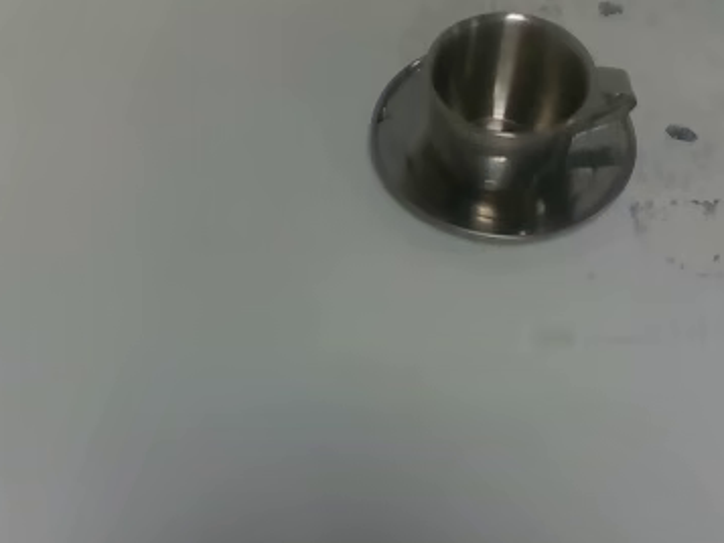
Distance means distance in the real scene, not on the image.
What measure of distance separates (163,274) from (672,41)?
224 millimetres

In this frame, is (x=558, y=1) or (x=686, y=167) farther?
(x=558, y=1)

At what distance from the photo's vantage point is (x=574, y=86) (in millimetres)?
429

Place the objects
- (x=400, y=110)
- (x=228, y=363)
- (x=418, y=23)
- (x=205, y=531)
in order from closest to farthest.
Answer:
(x=205, y=531) < (x=228, y=363) < (x=400, y=110) < (x=418, y=23)

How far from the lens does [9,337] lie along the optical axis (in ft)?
1.339

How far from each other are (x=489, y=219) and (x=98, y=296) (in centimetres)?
13.8

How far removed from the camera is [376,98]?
47.7 cm

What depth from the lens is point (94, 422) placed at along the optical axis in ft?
1.281

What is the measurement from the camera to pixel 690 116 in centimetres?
47.7

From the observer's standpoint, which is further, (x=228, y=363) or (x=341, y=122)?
(x=341, y=122)

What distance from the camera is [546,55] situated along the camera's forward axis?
17.16 inches

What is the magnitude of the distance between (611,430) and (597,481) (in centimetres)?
1.9

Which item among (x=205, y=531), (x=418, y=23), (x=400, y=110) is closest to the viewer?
(x=205, y=531)

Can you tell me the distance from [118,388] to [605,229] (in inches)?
7.10

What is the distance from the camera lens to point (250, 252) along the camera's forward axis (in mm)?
433

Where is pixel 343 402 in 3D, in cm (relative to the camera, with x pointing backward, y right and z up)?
(-39.9, -0.6, -4.3)

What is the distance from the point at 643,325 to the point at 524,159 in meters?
0.069

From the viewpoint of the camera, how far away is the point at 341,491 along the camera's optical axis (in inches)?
14.95

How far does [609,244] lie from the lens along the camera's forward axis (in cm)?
44.0

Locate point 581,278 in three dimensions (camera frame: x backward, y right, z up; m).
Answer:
(-0.431, 0.076, -0.003)

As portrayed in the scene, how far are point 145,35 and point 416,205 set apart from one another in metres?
0.137

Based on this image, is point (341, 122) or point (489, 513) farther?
point (341, 122)

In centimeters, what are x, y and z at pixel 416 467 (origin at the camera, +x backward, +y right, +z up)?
(-38.6, 1.7, -6.2)
